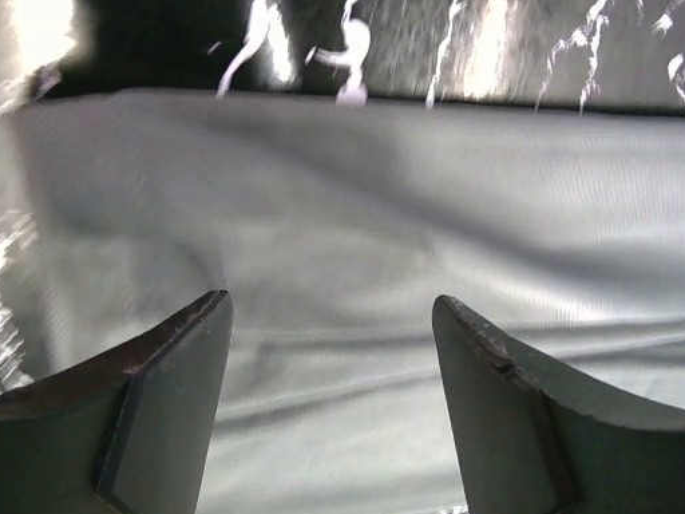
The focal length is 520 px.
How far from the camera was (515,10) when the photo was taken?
5.33 inches

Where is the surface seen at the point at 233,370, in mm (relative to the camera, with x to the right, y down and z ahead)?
(-38, 40, 185)

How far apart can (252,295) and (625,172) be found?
0.429 feet

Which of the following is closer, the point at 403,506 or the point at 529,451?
the point at 529,451

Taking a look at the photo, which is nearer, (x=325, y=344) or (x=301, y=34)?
(x=301, y=34)

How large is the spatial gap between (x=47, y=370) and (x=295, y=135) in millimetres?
109

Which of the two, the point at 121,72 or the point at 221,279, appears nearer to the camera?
the point at 121,72

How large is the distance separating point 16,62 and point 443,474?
0.246 meters

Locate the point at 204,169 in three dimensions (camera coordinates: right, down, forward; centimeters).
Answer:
(-3.7, -2.4, 13.9)

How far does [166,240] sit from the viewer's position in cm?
14.9

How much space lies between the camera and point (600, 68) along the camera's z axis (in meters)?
0.152

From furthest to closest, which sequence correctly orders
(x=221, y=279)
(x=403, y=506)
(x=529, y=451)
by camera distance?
1. (x=403, y=506)
2. (x=221, y=279)
3. (x=529, y=451)

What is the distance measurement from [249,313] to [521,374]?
10.3cm

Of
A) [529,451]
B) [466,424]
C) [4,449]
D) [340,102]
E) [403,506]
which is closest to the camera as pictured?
[4,449]

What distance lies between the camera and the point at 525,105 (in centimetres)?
15.3

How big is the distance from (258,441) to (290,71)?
147 millimetres

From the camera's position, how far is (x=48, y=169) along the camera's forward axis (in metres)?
0.128

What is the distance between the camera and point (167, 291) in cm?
15.9

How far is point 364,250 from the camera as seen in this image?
169mm

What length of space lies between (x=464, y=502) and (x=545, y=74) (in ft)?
0.759

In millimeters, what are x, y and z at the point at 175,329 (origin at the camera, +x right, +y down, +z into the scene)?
(-35, 15, 109)

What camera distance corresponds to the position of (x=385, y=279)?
17.9cm

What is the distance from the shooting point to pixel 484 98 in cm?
14.8
